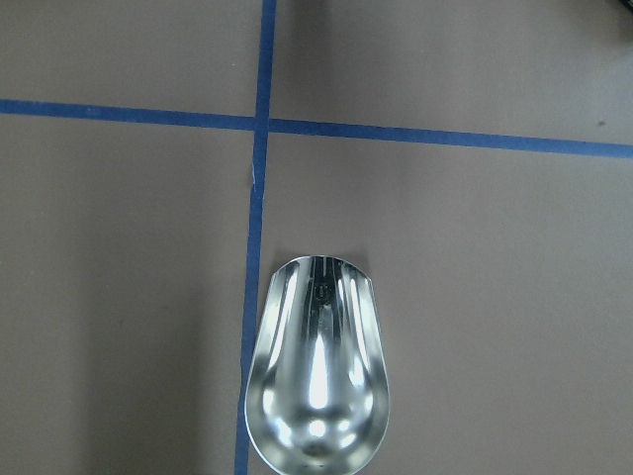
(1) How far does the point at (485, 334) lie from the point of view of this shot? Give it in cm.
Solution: ~35.1 centimetres.
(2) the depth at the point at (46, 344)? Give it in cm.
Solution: ~33.1 centimetres.
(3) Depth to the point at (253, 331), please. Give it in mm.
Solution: ~340 millimetres.
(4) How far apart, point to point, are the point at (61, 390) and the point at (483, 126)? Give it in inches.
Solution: ~14.5 inches.
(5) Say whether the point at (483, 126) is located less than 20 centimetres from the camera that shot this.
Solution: Nope.
